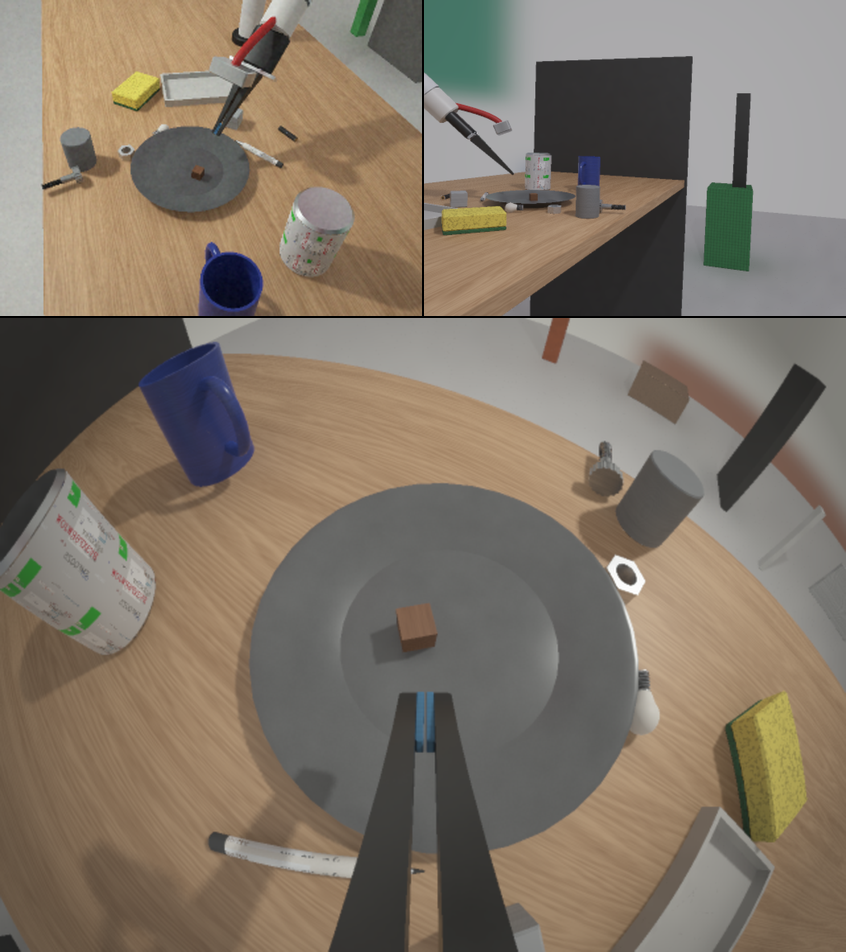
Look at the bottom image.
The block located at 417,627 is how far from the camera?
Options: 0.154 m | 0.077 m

0.154 m

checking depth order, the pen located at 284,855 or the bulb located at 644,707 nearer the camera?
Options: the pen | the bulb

the pen

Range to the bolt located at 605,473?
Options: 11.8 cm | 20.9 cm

20.9 cm

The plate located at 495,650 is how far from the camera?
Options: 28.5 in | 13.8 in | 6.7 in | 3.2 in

6.7 in

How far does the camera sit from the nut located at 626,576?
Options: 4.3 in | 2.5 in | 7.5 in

7.5 in

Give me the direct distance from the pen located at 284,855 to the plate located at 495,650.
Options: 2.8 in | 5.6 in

5.6 in

